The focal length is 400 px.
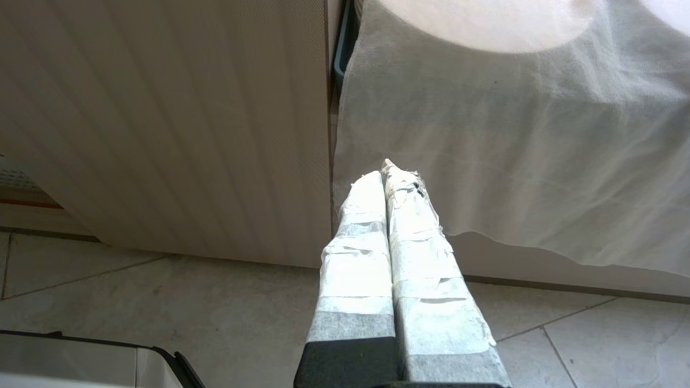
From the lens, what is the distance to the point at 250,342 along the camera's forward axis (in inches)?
25.86

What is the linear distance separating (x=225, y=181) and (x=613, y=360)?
0.682 metres

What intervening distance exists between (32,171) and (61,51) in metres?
0.262

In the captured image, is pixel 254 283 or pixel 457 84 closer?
pixel 457 84

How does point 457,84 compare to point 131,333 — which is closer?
point 457,84

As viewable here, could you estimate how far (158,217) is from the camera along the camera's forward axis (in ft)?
1.924

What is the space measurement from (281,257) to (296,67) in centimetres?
40.0

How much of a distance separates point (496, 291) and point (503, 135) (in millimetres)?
420

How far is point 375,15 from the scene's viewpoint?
0.350m

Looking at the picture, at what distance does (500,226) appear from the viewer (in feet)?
1.641

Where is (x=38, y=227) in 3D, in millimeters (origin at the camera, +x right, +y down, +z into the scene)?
(-556, 60, 717)

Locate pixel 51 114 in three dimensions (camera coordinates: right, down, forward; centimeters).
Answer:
(-30.3, -8.2, 41.1)

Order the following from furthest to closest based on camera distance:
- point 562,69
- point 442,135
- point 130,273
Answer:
point 130,273, point 442,135, point 562,69

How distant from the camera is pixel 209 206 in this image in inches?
21.37

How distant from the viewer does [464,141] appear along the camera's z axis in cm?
39.2

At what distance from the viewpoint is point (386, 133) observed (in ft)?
1.290

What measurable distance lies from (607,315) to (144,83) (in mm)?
787

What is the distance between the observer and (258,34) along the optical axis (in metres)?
0.302

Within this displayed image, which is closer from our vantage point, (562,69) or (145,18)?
(145,18)

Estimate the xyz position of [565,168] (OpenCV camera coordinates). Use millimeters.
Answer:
(227, -26, 403)

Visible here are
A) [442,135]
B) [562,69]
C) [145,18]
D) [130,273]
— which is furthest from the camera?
[130,273]

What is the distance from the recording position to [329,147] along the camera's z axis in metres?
0.410

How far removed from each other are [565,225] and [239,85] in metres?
0.415
